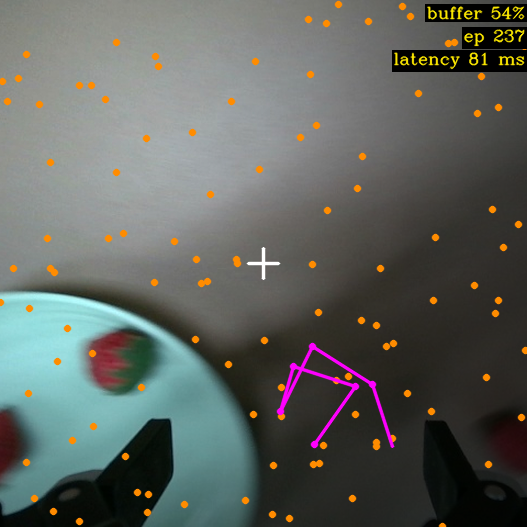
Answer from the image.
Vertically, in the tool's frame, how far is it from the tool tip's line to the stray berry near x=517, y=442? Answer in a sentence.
In the wrist view, the vertical jog that puts the tool tip in line with the stray berry near x=517, y=442 is 0.045 m down.
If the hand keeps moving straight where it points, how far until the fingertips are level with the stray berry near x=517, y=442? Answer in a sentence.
Along where the gripper points, the separation between its tips and the stray berry near x=517, y=442 is 0.075 m.
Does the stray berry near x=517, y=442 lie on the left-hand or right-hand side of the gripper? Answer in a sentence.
To grasp the stray berry near x=517, y=442, the jaws have to slide right.
